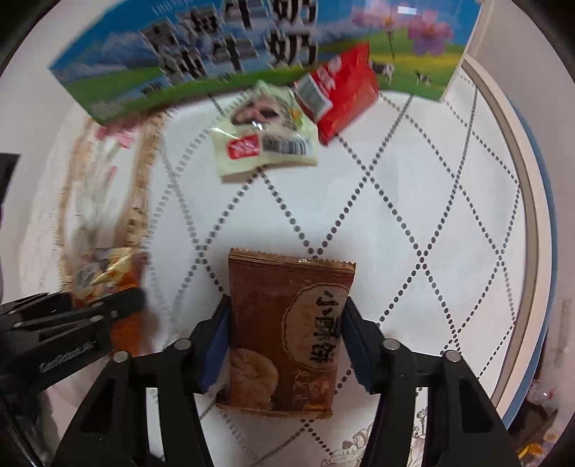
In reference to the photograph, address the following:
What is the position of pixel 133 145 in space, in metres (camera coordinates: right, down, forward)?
(-0.150, -0.098, 0.166)

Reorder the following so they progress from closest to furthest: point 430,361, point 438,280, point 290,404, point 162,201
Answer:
point 430,361, point 290,404, point 438,280, point 162,201

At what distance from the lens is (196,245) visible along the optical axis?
0.143m

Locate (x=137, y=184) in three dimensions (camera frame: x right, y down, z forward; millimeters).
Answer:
(-128, -53, 159)

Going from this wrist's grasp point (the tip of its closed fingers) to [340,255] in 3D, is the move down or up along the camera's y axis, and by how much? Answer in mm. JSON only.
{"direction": "up", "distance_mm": 30}

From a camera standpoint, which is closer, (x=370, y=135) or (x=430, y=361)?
(x=430, y=361)

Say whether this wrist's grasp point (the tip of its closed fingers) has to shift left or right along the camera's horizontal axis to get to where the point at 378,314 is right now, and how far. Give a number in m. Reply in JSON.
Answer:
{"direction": "right", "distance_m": 0.057}

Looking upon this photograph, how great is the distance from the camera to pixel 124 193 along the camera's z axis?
159 mm

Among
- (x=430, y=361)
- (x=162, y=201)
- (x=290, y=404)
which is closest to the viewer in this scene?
(x=430, y=361)

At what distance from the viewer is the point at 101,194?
16.4 cm

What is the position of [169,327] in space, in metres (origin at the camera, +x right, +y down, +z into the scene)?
(-0.082, 0.060, 0.136)

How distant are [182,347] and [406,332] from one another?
0.128m

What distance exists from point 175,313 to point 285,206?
0.107 meters

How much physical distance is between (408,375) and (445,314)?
0.090 meters

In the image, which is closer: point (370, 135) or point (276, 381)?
point (276, 381)

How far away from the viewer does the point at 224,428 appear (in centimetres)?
12.0

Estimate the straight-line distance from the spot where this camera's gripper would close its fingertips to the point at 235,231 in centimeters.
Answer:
5.7

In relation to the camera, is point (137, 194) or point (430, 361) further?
point (137, 194)

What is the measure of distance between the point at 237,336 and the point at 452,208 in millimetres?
167

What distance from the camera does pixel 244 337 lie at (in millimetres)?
102

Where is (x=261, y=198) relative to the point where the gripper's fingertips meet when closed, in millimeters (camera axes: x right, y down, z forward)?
(-16, -67, 15)

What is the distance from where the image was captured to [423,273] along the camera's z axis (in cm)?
12.3

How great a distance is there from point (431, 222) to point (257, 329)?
0.430 ft

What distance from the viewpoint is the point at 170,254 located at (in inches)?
5.68

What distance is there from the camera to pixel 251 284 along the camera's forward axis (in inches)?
3.95

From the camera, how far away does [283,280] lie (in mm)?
99

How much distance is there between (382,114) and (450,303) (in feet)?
0.502
